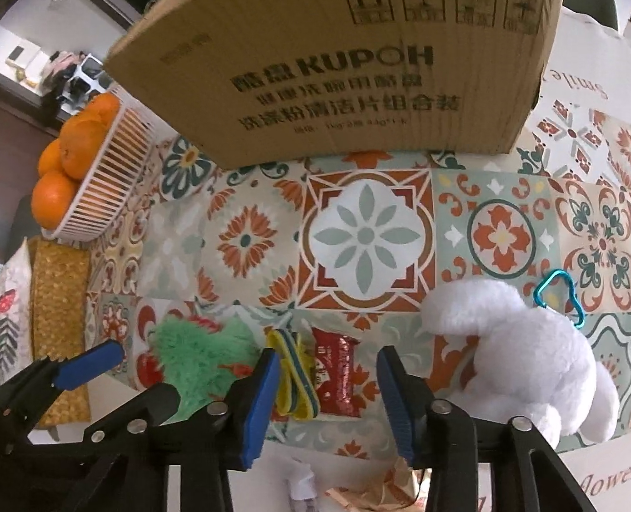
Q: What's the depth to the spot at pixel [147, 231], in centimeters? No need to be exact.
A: Seen from the camera, the spot at pixel [147, 231] lies at a depth of 26 cm.
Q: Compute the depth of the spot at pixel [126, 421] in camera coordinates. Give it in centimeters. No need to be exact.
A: The spot at pixel [126, 421] appears at a camera distance of 8 cm.
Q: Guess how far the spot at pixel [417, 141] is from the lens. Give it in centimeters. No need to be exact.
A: The spot at pixel [417, 141] sits 17 cm from the camera.
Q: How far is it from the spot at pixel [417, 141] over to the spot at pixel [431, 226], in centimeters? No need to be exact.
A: A straight line from the spot at pixel [417, 141] to the spot at pixel [431, 226] would be 6 cm long.
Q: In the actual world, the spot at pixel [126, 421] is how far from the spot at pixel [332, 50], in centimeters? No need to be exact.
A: Straight-line distance, the spot at pixel [126, 421] to the spot at pixel [332, 50]: 18 cm.
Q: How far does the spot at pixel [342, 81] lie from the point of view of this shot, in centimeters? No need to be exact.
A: The z-distance from the camera to the spot at pixel [342, 81] is 12 cm.
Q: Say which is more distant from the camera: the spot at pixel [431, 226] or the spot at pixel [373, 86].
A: Comparing the spot at pixel [431, 226] with the spot at pixel [373, 86], the object at greater depth is the spot at pixel [431, 226].
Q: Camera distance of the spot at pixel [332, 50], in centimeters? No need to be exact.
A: In this image, the depth of the spot at pixel [332, 50] is roughly 10 cm.
